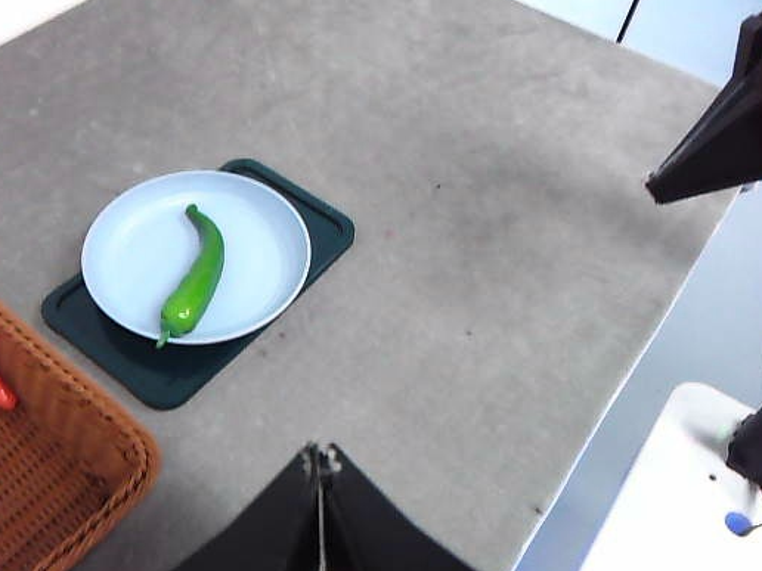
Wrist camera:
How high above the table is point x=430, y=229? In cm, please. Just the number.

0.0

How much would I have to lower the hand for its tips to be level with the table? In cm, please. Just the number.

36.2

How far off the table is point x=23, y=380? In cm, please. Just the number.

3.9

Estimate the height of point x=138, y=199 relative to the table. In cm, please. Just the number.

1.6

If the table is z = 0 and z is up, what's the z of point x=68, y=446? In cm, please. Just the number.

1.7

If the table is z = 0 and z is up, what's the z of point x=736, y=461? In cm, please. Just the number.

1.6

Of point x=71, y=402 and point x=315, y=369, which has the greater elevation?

point x=71, y=402

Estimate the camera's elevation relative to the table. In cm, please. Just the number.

48.6

